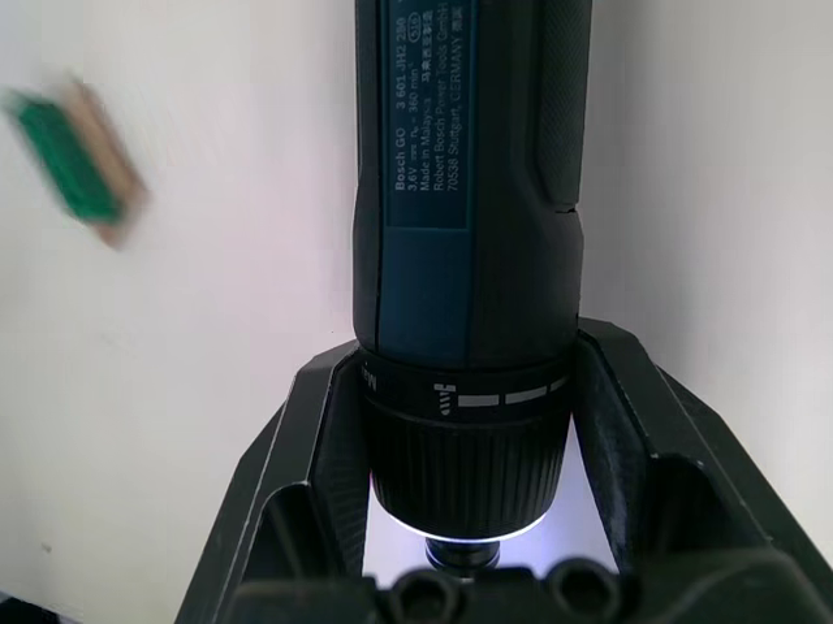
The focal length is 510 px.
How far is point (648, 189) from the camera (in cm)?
9.8
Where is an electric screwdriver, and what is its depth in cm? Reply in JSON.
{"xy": [470, 246], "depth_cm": 7.0}
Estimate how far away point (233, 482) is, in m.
0.064
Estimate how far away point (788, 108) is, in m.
0.091
